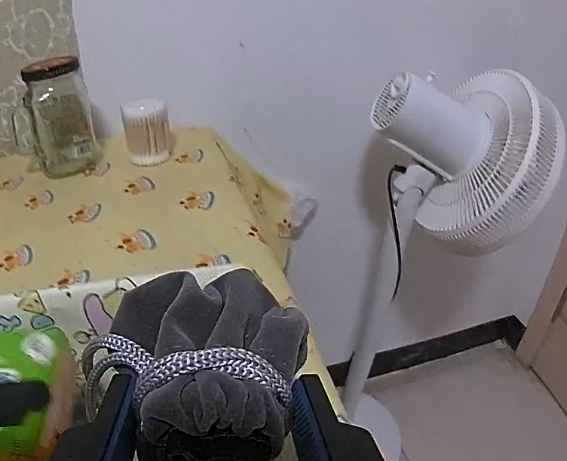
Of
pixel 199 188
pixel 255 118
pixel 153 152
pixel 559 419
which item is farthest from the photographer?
pixel 559 419

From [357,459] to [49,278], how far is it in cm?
34.4

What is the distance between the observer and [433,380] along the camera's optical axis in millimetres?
1177

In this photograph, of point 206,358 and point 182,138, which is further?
point 182,138

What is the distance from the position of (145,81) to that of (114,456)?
60.7 cm

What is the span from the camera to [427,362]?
48.46 inches

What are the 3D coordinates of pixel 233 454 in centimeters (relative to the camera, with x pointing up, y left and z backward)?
(-4.8, 1.0, -9.1)

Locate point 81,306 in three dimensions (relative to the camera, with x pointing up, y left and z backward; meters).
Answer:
(-0.034, 0.091, -0.194)

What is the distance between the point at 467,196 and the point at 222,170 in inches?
12.90

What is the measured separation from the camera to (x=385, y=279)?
749 millimetres

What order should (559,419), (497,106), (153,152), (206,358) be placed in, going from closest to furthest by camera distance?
(206,358) → (153,152) → (497,106) → (559,419)

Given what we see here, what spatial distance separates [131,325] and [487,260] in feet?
3.568

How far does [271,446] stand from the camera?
9.4cm

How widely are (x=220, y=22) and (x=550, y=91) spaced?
0.688 meters

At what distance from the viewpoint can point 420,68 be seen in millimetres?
731

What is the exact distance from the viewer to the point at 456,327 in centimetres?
116.5

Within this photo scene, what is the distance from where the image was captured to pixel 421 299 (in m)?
1.057

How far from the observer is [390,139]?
606mm

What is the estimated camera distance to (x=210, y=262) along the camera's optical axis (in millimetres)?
375

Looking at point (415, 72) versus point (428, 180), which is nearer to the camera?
point (428, 180)

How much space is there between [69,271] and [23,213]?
0.139 metres

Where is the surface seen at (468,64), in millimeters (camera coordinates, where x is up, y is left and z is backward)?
(298, -338, -752)

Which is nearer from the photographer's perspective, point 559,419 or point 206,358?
point 206,358
